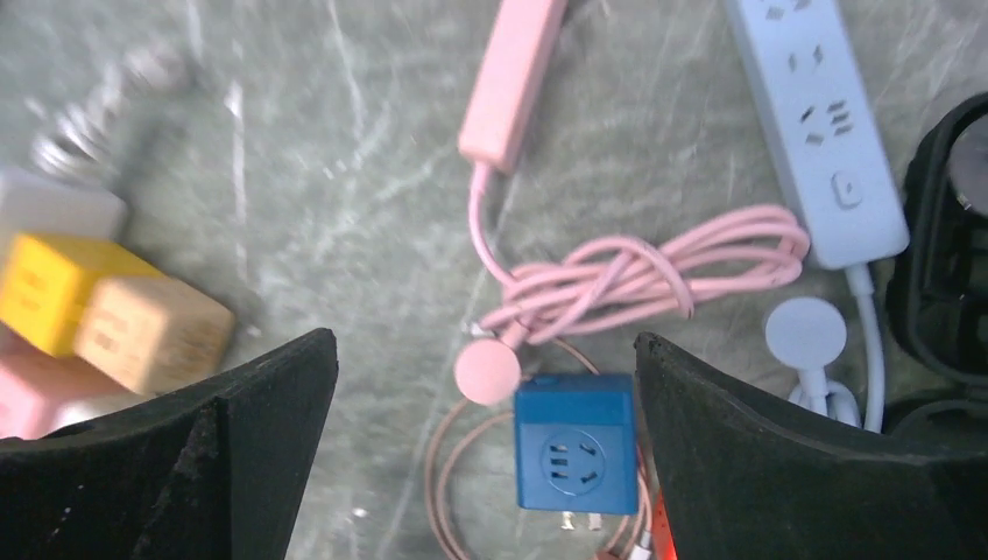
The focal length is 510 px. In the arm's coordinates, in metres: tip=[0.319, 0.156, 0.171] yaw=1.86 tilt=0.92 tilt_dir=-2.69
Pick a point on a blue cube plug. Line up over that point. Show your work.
Blue cube plug: at (574, 408)
Going straight down, the gripper lands at: (547, 319)
Error right in the picture ≈ 0.018 m
Error up in the picture ≈ -0.042 m
Picture right, in the arm's axes = (cos(yaw), sin(yaw)) = (cos(1.86), sin(1.86)) = (-0.285, 0.958)
Picture up, in the arm's axes = (-sin(yaw), cos(yaw)) = (-0.958, -0.285)
Move = error right × picture right + error up × picture up = 0.018 × (-0.285, 0.958) + (-0.042) × (-0.958, -0.285) = (0.035, 0.029) m
Target = tip + move = (0.319, 0.156) + (0.035, 0.029) = (0.354, 0.185) m
Length of the move = √(0.035² + 0.029²) = 0.045 m
Lined up before moving (within 0.02 m)? 0.045 ≥ 0.02, so no
